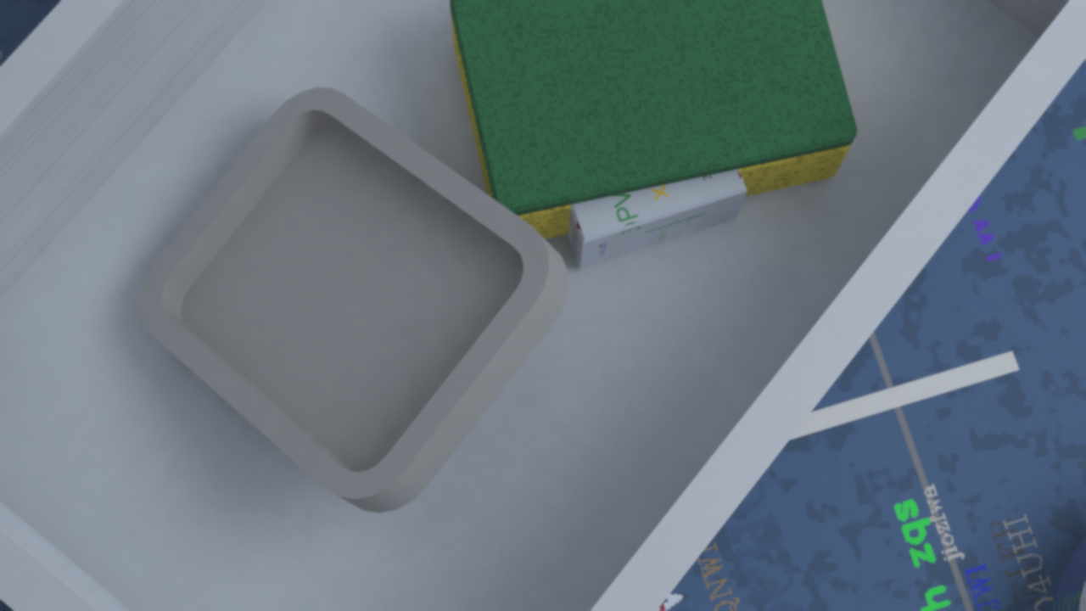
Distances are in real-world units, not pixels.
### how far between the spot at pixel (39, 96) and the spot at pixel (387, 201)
92 millimetres

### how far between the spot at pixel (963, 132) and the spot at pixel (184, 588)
244 millimetres

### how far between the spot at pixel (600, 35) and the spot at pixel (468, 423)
110 millimetres

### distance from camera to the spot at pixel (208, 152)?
525 millimetres

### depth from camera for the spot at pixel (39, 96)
454 millimetres

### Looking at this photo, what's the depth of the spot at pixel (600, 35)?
497 millimetres

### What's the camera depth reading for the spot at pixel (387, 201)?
494 millimetres

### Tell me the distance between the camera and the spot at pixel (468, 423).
460 millimetres

